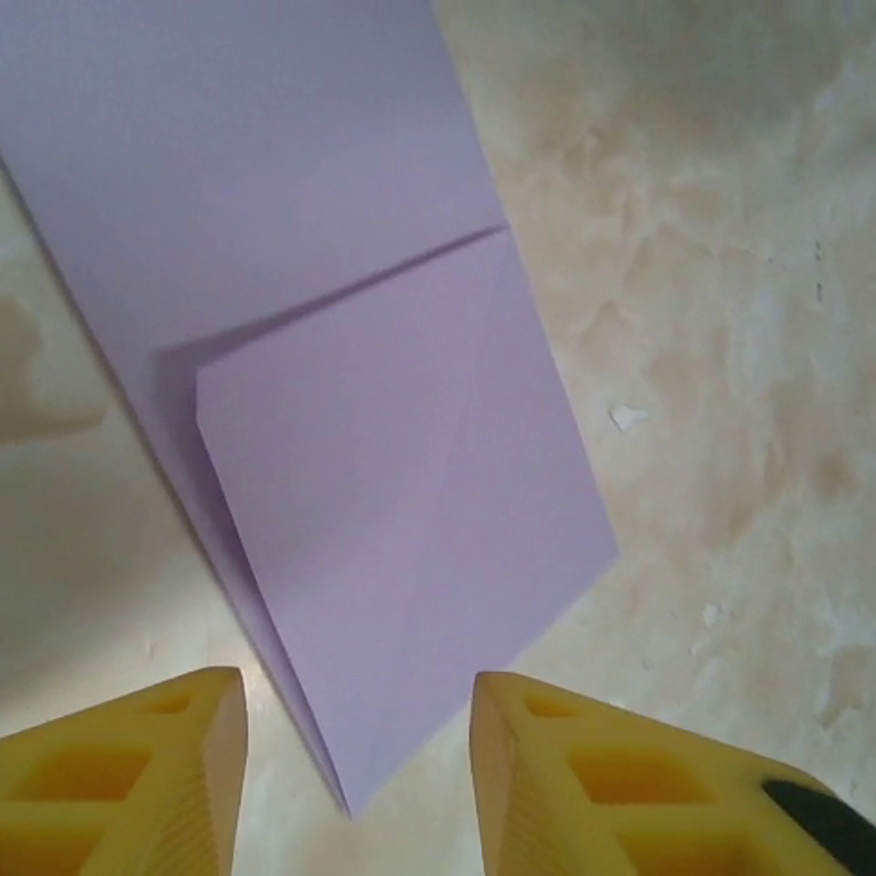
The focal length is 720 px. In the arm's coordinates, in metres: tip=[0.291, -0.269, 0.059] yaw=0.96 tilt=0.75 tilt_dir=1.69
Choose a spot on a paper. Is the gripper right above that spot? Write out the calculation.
Paper: at (252, 181)
Where the gripper would land: (219, 634)
Gap right in the image ~ 0.004 m
Gap up in the image ~ 0.082 m
Image right, in the arm's axes = (cos(yaw), sin(yaw)) = (cos(0.96), sin(0.96)) = (0.574, 0.819)
Image up, in the arm's axes = (-sin(yaw), cos(yaw)) = (-0.819, 0.574)
Move = gap right * image right + gap up * image up = 0.004 * (0.574, 0.819) + 0.082 * (-0.819, 0.574) = (-0.065, 0.050) m
Goal = tip + move = (0.291, -0.269) + (-0.065, 0.050) = (0.226, -0.219) m
Distance to move = sqrt((-0.065)**2 + 0.050**2) = 0.082 m
Lined up (within 0.02 m)? 0.082 >= 0.02, so no
